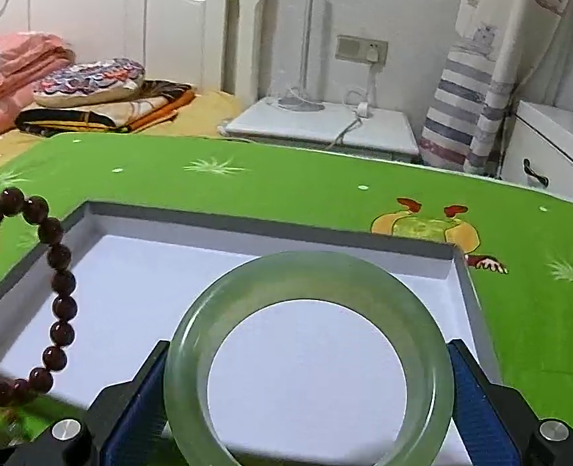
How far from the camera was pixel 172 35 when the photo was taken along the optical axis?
1.347 meters

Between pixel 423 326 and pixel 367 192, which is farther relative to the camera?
pixel 367 192

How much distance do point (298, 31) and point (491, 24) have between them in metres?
0.665

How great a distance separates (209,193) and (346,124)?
2.842ft

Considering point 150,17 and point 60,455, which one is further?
point 150,17

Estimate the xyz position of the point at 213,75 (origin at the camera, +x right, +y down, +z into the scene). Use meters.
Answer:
(-0.270, -0.570, 1.405)

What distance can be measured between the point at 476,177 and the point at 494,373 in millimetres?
353

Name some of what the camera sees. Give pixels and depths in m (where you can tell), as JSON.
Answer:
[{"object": "red bead bracelet", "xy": [61, 309]}, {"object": "jade bangle", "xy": [311, 396]}, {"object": "grey tray", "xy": [464, 283], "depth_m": 0.252}]

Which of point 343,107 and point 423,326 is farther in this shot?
point 343,107

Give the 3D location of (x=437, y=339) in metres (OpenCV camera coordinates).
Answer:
(0.041, 0.029, 0.103)

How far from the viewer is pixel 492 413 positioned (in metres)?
0.076

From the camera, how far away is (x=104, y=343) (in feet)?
0.733

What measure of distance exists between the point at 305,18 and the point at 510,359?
132.9 centimetres

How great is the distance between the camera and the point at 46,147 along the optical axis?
507mm

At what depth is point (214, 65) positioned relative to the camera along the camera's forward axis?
4.541ft

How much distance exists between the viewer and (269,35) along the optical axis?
1.329 metres

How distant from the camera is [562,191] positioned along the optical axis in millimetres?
587

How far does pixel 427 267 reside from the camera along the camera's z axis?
0.287 meters
